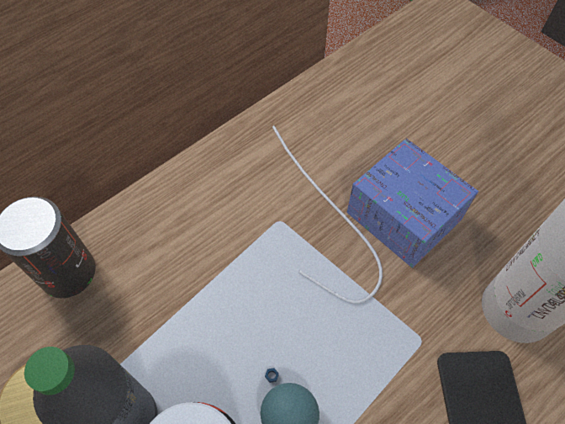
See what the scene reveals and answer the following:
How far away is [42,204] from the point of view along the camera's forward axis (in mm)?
522

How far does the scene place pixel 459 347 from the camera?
577 mm

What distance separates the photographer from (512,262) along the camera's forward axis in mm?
529

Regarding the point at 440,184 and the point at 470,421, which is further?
the point at 440,184

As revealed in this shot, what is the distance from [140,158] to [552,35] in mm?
1374

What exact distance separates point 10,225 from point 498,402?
1.678ft

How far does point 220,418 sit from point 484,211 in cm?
41.1

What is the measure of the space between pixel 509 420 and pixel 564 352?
0.333ft

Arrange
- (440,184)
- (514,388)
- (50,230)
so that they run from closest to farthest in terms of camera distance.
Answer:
(50,230), (514,388), (440,184)

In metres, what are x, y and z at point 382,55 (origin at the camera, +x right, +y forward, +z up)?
(0.146, 0.789, 0.228)

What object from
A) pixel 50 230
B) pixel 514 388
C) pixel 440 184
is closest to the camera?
pixel 50 230

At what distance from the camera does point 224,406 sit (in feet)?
1.786

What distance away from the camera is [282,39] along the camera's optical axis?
1.107 m

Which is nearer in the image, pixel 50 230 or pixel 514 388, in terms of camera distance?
pixel 50 230

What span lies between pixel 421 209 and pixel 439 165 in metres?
0.064

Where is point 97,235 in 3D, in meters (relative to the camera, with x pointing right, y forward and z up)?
(-0.225, 0.642, -0.028)

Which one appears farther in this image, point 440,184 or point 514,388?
point 440,184

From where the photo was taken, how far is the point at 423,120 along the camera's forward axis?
2.392 ft

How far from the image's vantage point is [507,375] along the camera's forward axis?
0.555 metres

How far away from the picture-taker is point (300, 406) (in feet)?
1.616

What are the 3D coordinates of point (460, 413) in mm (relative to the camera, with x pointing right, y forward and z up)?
(175, 536, -198)

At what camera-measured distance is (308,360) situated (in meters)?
0.569

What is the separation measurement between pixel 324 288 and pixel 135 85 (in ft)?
1.726
